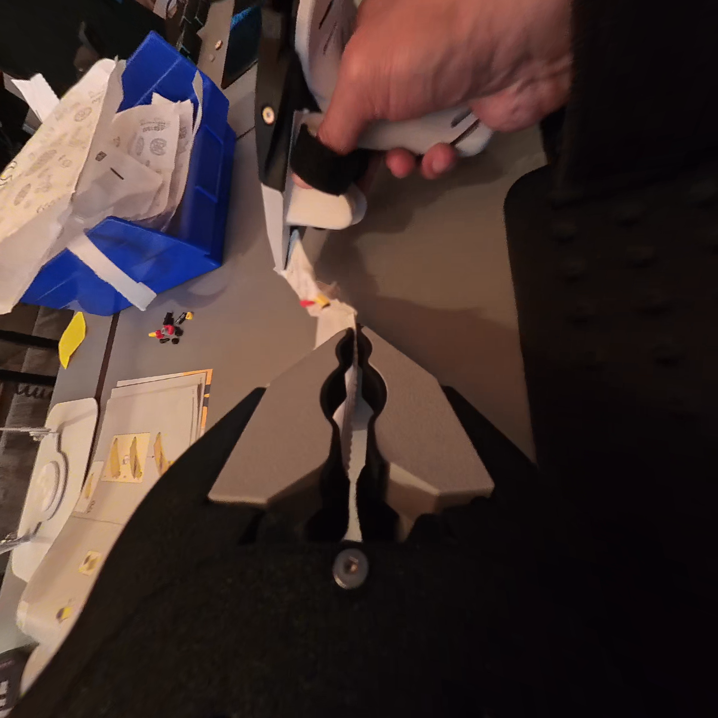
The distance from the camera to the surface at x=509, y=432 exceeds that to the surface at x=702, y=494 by 5.1 centimetres.
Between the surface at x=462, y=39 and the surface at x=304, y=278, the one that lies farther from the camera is the surface at x=304, y=278.
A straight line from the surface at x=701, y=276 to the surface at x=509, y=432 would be 9.8 centimetres long.
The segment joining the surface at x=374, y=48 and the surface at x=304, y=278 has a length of 12.1 centimetres.
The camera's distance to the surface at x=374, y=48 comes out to 12.6 centimetres.
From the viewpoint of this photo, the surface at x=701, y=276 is 11.8 centimetres away.
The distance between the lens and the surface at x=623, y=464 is 11.9 centimetres.
